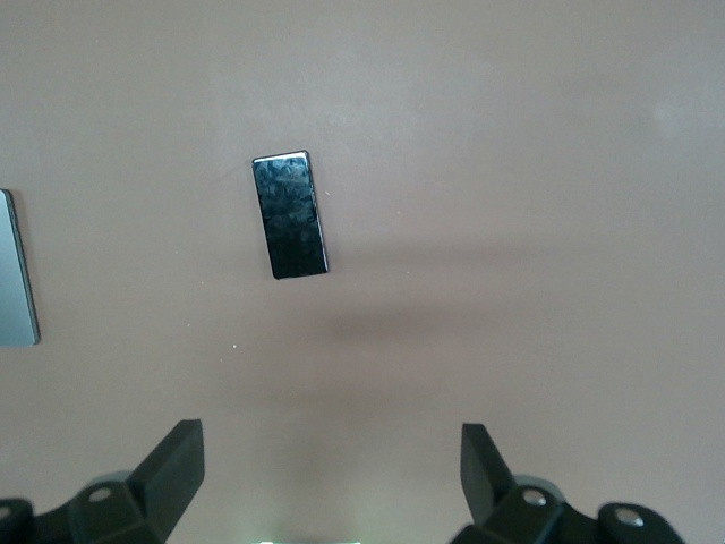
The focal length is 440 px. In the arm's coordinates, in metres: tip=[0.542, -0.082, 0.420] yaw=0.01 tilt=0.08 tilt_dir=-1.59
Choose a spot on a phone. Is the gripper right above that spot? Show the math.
Phone: pixel (283, 176)
Spot straight below the gripper: (354, 255)
Offset right in the image ≈ -0.087 m
Offset up in the image ≈ 0.104 m
Image right, in the arm's axes = (cos(yaw), sin(yaw)) = (cos(0.01), sin(0.01)) = (1.000, 0.010)
Image up, in the arm's axes = (-sin(yaw), cos(yaw)) = (-0.010, 1.000)
Move = offset right × image right + offset up × image up = -0.087 × (1.000, 0.010) + 0.104 × (-0.010, 1.000) = (-0.088, 0.103) m
New position = tip + move = (0.542, -0.082) + (-0.088, 0.103) = (0.454, 0.021) m
Distance to move = √((-0.088)² + 0.103²) = 0.135 m
Lined up (within 0.02 m)? 0.135 ≥ 0.02, so no
